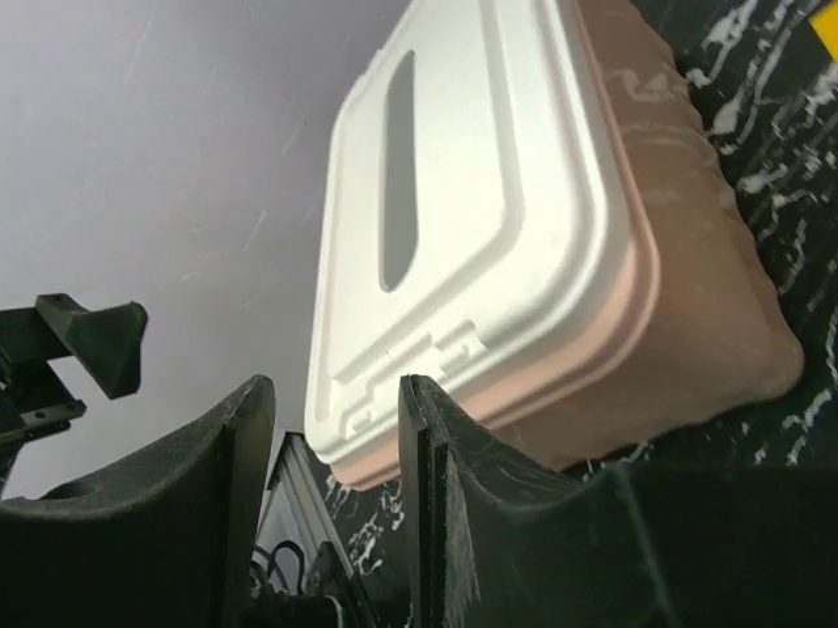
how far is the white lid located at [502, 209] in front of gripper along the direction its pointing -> about 8.4cm
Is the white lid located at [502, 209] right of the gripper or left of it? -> right
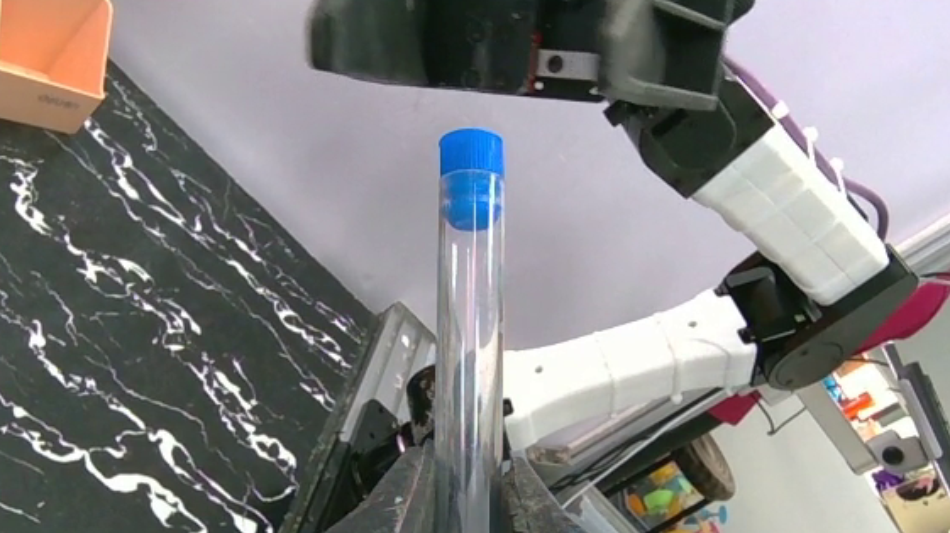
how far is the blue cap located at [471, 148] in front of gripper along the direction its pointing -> about 3.9cm
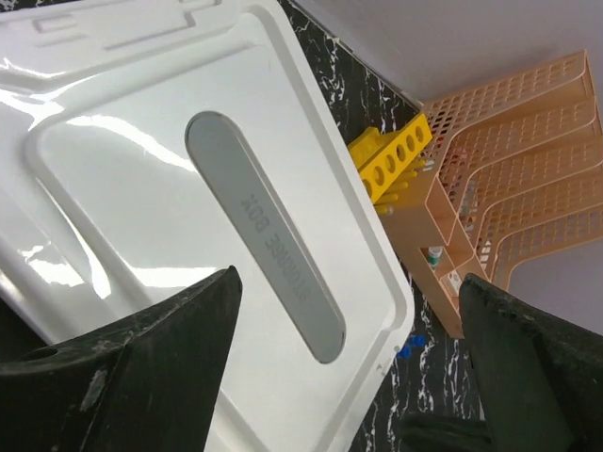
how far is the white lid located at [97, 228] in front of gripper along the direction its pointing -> about 1.9cm
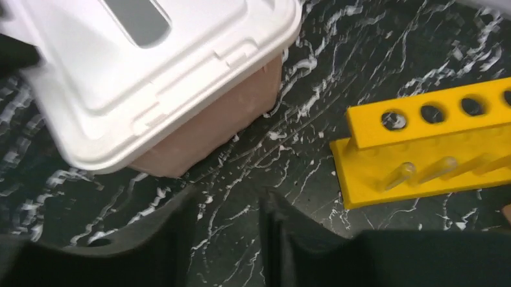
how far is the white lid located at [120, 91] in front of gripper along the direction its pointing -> about 9.1cm
